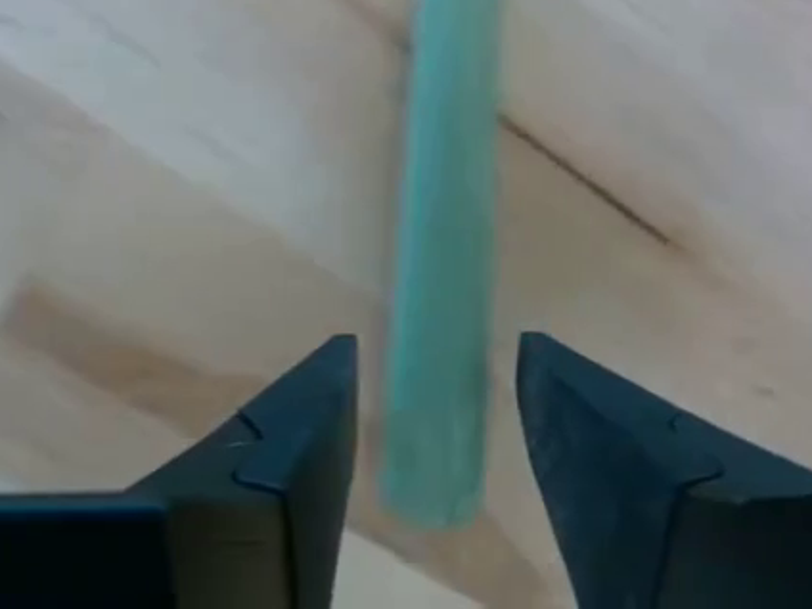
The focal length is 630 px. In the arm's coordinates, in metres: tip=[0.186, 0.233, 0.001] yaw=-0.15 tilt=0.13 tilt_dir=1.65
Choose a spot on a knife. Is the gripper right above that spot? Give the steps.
Knife: pixel (441, 248)
Spot straight below the gripper: (450, 353)
Error right in the image ~ -0.002 m
Error up in the image ~ 0.020 m
Image right, in the arm's axes = (cos(yaw), sin(yaw)) = (cos(-0.15), sin(-0.15)) = (0.989, -0.149)
Image up, in the arm's axes = (-sin(yaw), cos(yaw)) = (0.149, 0.989)
Move = error right * image right + error up * image up = -0.002 * (0.989, -0.149) + 0.020 * (0.149, 0.989) = (0.001, 0.020) m
Goal = tip + move = (0.186, 0.233) + (0.001, 0.020) = (0.187, 0.253) m
Length of the move = sqrt(0.001**2 + 0.020**2) = 0.02002 m
Lined up (within 0.02 m)? 0.02002 >= 0.02, so no
